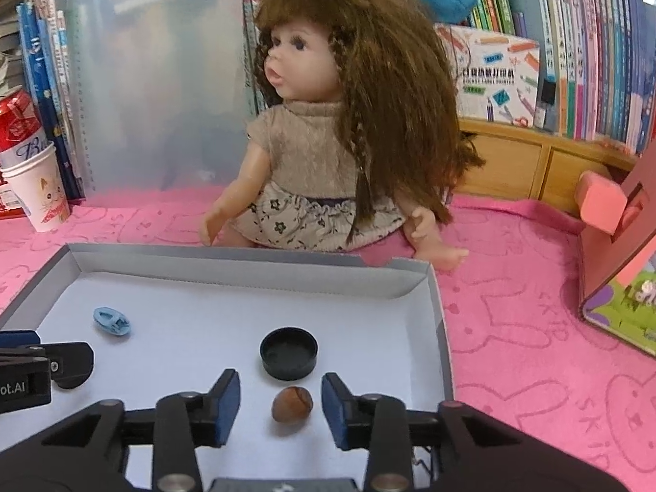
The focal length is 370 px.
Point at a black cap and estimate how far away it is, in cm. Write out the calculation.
Position in the image: (290, 352)
Edge pixels: (260, 354), (317, 354)
Size in the image = 317 - 260 = 57 px
Actual size ≈ 3.4 cm
Distance = focal length · actual size / size in the image = 370 · 3.4 / 57 = 22.1 cm
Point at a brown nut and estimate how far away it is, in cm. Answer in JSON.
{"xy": [292, 404], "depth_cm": 18.1}
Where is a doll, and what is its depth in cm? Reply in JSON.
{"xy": [338, 141], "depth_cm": 26.1}
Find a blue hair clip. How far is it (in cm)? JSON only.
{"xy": [111, 321], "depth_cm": 23.6}
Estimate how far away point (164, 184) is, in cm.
39.6
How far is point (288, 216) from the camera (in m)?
0.315
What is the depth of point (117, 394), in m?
0.206
